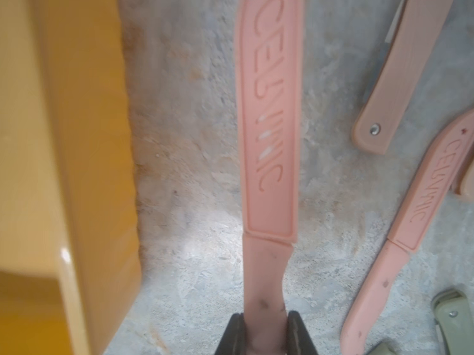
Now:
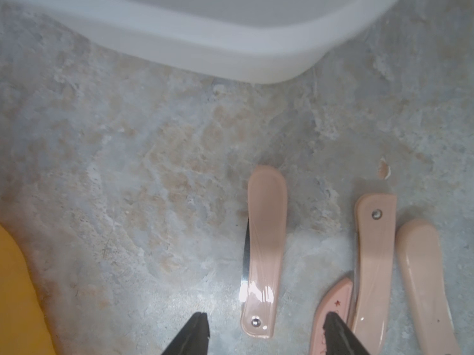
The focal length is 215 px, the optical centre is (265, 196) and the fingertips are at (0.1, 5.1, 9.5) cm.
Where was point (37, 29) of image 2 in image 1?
out of view
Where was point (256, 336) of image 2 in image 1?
[368, 149]
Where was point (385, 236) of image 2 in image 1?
out of view
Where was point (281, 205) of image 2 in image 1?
out of view
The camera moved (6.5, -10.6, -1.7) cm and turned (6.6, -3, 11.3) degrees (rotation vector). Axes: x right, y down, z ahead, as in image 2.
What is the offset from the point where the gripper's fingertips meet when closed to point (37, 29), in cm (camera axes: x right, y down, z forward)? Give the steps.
Same point in image 1: out of view, so can't triangulate
Depth by eye ≈ 11.6 cm
Right of the camera ≈ -12.3 cm
Down from the camera ≈ -8.5 cm
From the fingertips = (right, down, depth) − fingertips = (-12.3, -8.5, 11.6) − (0.1, 5.1, 9.5) = (-12.4, -13.6, 2.1) cm
Between the fingers? no
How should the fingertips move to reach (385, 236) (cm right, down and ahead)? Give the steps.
Same point in image 1: out of view, so can't triangulate
Depth by eye ≈ 12.5 cm
Right of the camera ≈ 7.1 cm
Down from the camera ≈ 2.2 cm
From the fingertips = (right, down, depth) − fingertips = (7.1, 2.2, 12.5) − (0.1, 5.1, 9.5) = (7.0, -2.9, 3.0) cm
Between the fingers? no
